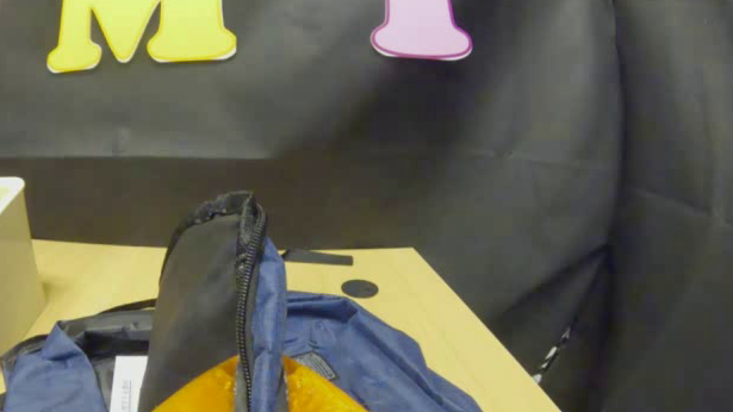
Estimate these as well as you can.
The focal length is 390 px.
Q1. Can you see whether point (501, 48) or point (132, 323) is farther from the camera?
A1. point (501, 48)

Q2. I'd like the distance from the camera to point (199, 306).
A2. 0.141 metres

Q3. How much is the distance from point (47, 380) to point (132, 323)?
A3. 0.116 metres

